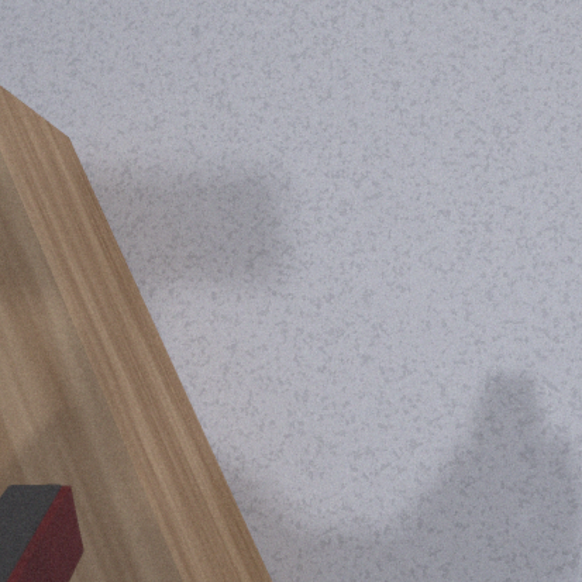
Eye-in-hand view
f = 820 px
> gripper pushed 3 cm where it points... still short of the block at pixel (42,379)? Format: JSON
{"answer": true}
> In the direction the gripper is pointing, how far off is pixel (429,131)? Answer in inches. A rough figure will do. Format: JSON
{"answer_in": 5}
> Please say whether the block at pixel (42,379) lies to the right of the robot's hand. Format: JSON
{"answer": false}
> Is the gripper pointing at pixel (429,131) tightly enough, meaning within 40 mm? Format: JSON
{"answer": true}
